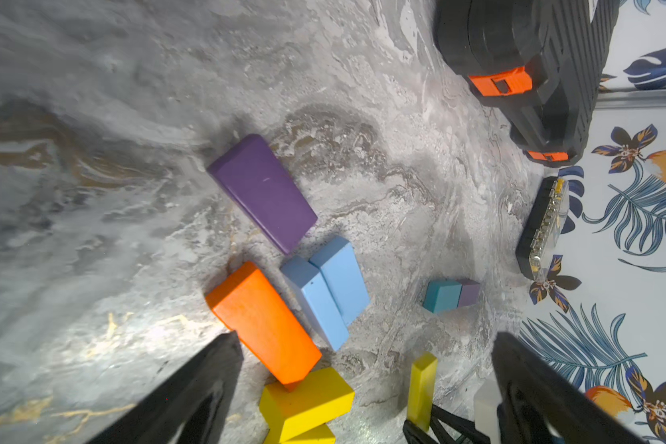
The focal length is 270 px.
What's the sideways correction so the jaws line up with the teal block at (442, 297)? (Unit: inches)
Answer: 3.4 inches right.
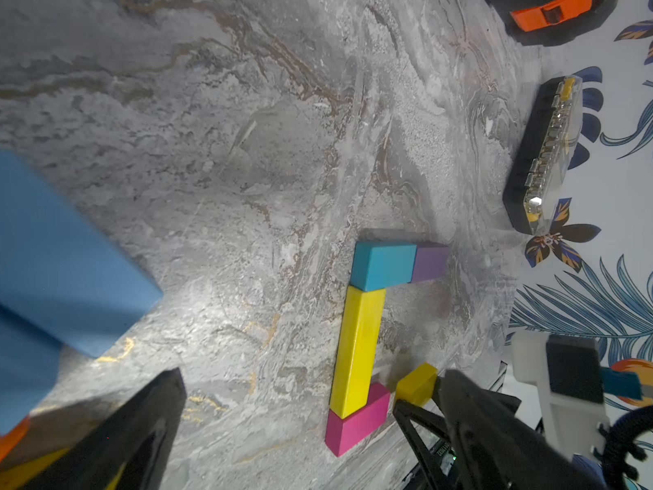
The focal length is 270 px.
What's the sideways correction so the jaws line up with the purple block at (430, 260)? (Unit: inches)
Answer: 4.1 inches right.
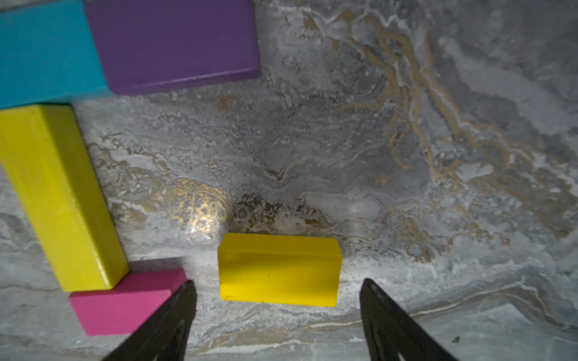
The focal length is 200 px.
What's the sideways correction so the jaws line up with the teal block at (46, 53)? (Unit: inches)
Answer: 3.7 inches left.
